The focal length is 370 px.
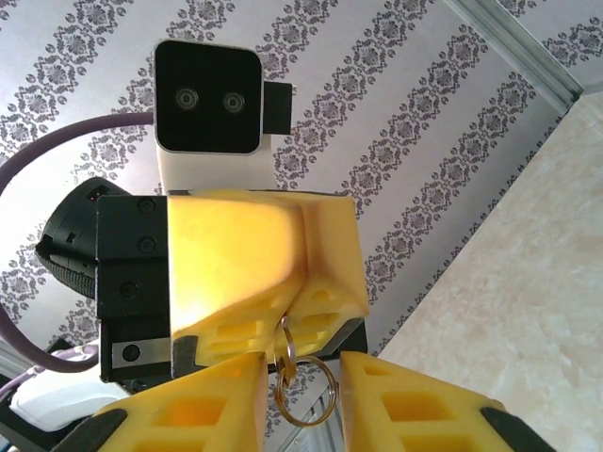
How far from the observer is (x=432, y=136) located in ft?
2.329

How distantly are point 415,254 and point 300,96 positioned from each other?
379 mm

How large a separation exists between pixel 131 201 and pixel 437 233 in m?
0.692

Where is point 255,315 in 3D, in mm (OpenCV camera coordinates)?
(-10, 19, 81)

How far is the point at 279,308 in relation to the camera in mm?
81

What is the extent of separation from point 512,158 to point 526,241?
25.9cm

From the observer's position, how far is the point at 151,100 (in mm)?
644

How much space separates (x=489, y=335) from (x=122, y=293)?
0.498 metres

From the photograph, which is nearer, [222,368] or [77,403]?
[222,368]

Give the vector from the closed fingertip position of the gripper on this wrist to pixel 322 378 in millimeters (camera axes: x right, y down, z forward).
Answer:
(43, 272, 673)

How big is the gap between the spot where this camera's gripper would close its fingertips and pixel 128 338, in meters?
0.078

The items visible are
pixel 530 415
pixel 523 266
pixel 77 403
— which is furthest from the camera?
pixel 523 266

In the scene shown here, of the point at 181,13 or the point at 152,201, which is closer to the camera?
the point at 152,201

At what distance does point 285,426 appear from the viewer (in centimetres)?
76.7

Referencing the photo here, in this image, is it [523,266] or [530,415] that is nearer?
[530,415]

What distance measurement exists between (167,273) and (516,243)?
56.5cm

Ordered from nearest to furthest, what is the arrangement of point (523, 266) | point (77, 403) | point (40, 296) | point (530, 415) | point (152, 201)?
1. point (152, 201)
2. point (77, 403)
3. point (530, 415)
4. point (523, 266)
5. point (40, 296)

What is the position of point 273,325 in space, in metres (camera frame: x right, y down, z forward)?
(-0.007, 0.023, 0.089)

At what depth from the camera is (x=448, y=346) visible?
0.549 metres

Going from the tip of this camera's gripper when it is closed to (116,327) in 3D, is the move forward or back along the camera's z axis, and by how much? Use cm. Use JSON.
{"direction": "forward", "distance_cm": 4.2}

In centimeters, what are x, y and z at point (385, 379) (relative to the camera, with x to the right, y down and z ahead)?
(1.7, 3.0, 7.5)

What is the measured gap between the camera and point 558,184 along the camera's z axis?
0.561 metres

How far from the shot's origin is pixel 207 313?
0.257 feet

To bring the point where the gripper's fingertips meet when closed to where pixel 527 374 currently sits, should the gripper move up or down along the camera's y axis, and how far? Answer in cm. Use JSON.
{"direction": "down", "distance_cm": 12.8}

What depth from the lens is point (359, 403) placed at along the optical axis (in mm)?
68

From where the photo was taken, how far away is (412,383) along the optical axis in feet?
0.238

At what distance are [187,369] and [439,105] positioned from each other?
720mm
